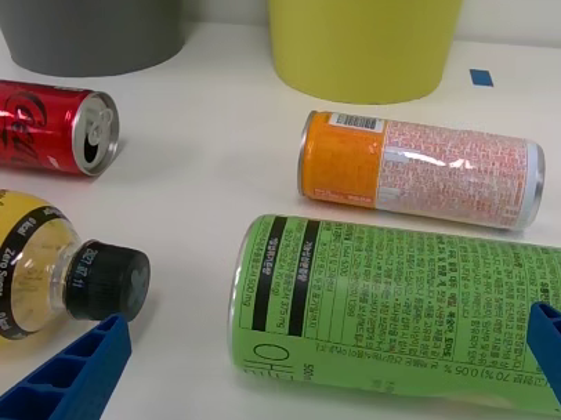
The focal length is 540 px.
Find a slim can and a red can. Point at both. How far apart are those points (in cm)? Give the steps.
Slim can: at (422, 169), depth ≈ 29.4 cm
Red can: at (53, 126), depth ≈ 31.1 cm
Offset in the image plane ≈ 21.1 cm
Depth offset = 31.1 − 29.4 = 1.7 cm
Total distance = √(offset in the image plane² + depth offset²) = √(21.1² + 1.7²) = 21.2 cm
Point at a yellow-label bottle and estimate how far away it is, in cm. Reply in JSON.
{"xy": [55, 267], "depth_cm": 21.3}
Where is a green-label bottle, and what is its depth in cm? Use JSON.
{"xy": [415, 311], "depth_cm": 18.8}
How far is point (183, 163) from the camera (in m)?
0.361
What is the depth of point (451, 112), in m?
0.447
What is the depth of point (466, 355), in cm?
18.5
